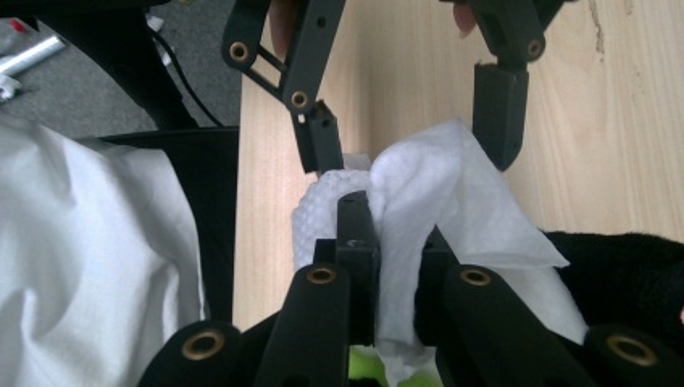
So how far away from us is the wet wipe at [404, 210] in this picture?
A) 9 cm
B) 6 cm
A
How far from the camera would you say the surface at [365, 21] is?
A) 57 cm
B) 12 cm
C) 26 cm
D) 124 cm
C
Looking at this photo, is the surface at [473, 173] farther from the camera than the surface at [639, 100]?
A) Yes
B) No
B
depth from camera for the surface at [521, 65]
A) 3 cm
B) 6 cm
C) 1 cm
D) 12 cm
D
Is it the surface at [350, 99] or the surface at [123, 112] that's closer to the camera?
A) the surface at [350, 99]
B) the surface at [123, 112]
A
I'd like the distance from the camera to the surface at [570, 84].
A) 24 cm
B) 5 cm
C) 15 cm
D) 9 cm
A
